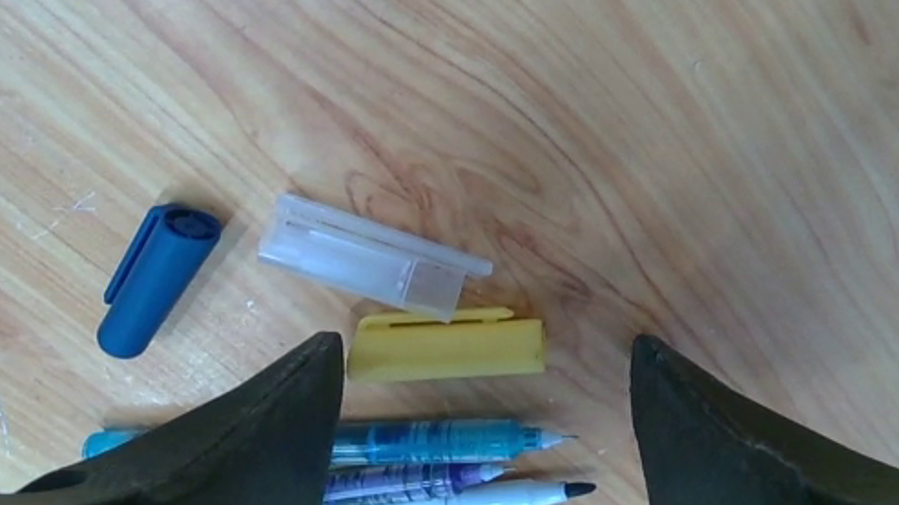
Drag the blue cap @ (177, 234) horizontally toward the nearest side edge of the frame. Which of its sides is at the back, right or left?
right
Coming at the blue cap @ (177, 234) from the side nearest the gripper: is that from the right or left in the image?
right
